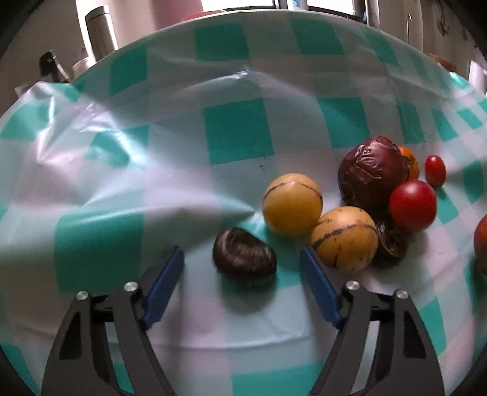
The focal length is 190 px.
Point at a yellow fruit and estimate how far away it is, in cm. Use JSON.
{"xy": [293, 199], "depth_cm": 11.4}
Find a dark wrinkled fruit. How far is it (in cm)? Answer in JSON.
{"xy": [240, 256], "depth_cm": 10.9}
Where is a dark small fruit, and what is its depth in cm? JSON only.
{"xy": [393, 239], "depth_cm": 9.7}
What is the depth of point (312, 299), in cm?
10.4
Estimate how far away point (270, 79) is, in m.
0.156
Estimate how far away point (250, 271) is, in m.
0.105
